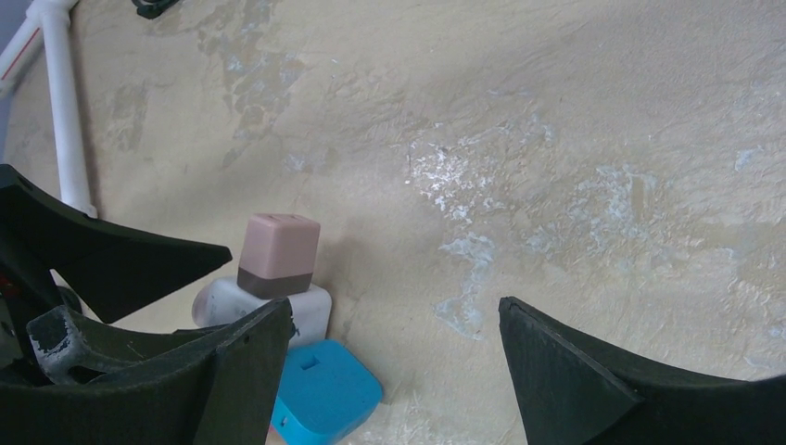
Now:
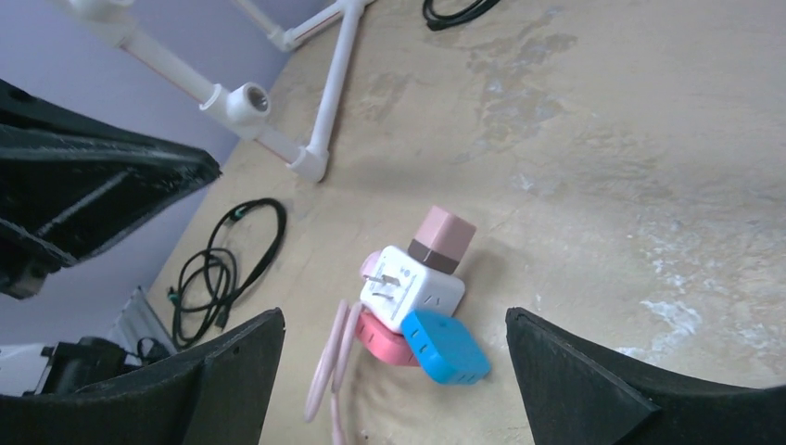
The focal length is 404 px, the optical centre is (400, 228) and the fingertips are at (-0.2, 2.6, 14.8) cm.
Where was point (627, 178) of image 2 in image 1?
[386, 119]
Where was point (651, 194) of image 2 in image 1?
[411, 128]
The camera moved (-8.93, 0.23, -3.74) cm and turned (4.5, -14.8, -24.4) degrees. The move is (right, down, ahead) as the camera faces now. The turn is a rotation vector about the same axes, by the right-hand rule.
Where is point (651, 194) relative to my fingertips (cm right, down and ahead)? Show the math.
Same point in image 1: (411, 128)
Lens distortion: small
With the camera's turn undone = (411, 128) rotated by (-4.5, 14.8, 24.4) degrees = (550, 192)
Shift in x = 550 - 651 = -101 px
Pixels from centre = 550 - 400 = 150 px
Depth = (focal length * move right - pixels from centre * move ahead) / shift = (404 * (-8.93) - 150 * (-3.74)) / (-101) = (-3607.72 - (-561)) / (-101) = -3046.72 / (-101) = 30.2 cm
Right of the camera ≈ 19.0 cm
Down from the camera ≈ -2.6 cm
From the fingertips = (right, down, depth) - fingertips = (19.0, -2.6, 30.2) - (-0.2, 2.6, 14.8) = (19.2, -5.2, 15.4) cm
Is that point where the fingertips would close? no
